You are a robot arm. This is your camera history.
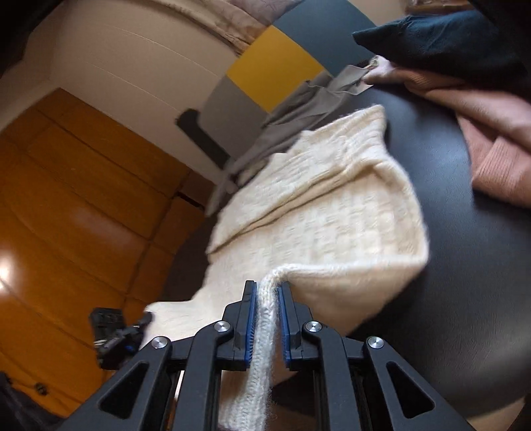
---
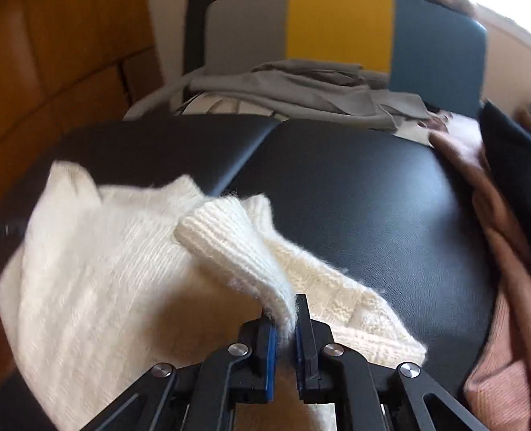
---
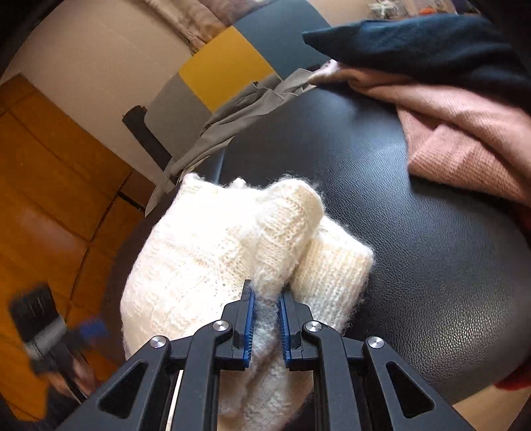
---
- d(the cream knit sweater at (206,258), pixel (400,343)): 17 centimeters
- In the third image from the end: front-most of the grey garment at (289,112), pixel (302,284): Pixel (302,284)
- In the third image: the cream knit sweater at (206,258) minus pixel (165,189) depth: -78 centimeters
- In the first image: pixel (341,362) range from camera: 5 centimeters
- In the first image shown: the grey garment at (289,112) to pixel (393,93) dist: 62 centimeters
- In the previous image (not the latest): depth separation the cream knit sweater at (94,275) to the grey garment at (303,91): 48 centimeters
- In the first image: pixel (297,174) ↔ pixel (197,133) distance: 118 centimeters
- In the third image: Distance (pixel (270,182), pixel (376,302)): 25 centimeters
